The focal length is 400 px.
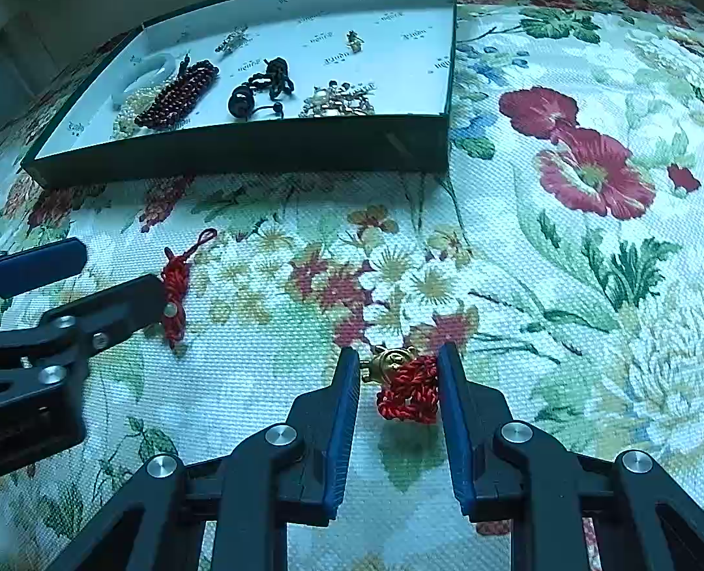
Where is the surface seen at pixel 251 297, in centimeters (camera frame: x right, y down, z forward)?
(-4.3, 0.6, 16.9)

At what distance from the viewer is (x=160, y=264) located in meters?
0.190

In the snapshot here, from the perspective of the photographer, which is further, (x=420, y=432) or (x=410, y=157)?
(x=410, y=157)

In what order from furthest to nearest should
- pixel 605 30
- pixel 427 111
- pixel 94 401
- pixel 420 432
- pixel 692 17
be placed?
pixel 692 17 → pixel 605 30 → pixel 427 111 → pixel 94 401 → pixel 420 432

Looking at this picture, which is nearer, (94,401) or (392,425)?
(392,425)

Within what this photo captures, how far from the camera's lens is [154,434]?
0.486 ft

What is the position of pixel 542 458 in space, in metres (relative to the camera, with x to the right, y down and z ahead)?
(0.036, 0.035, 0.067)

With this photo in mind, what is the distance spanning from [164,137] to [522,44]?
0.783 ft

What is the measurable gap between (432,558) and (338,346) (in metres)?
0.085

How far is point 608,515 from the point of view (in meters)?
0.059

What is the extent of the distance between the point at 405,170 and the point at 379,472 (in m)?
0.132

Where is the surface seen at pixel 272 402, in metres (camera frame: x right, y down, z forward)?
(-0.031, 0.044, 0.146)

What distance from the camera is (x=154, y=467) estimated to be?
70 mm

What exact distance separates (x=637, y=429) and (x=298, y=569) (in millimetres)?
129

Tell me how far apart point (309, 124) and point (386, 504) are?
15.3 cm

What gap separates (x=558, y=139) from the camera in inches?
6.92

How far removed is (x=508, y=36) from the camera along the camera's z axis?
0.758 ft

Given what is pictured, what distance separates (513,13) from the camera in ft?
0.808

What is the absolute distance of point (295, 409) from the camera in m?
0.095

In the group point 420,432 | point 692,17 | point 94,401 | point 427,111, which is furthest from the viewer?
point 692,17

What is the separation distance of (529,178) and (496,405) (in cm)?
12.1

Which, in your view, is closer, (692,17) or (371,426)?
(371,426)

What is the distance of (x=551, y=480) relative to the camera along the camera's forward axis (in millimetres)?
61
